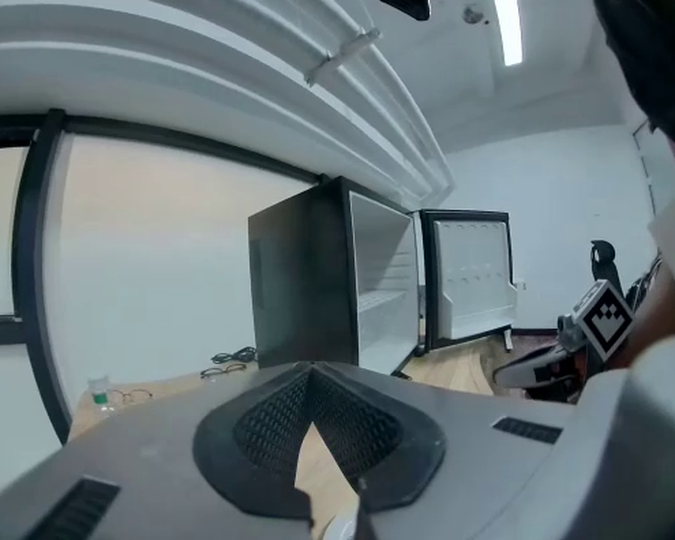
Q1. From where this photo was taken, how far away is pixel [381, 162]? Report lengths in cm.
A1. 172 centimetres

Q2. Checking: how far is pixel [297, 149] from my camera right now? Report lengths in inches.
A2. 44 inches

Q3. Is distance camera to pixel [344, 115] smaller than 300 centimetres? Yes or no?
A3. Yes

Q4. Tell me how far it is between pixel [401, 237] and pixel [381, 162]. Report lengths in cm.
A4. 135 centimetres

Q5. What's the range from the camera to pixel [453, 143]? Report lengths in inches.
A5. 99 inches

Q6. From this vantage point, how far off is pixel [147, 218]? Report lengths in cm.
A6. 65 centimetres

